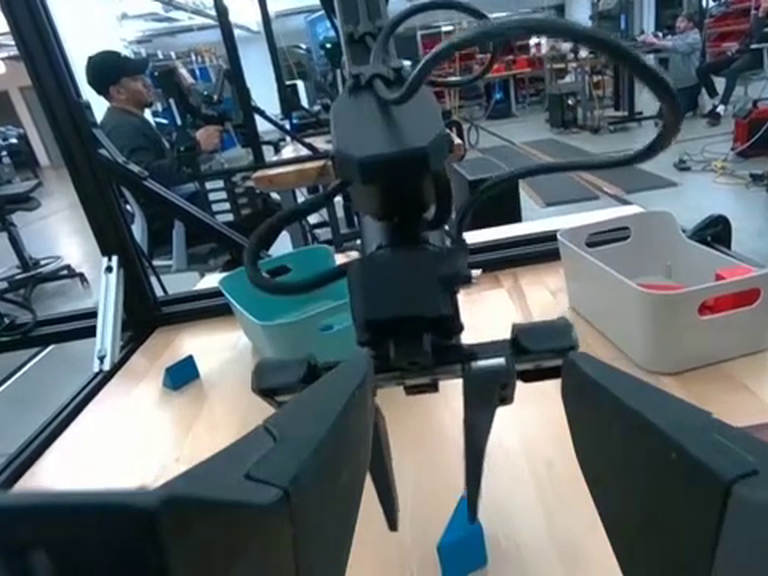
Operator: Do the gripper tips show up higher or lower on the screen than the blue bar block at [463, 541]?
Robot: Higher
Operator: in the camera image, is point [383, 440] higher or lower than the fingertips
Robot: Lower
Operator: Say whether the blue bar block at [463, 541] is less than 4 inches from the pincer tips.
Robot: No
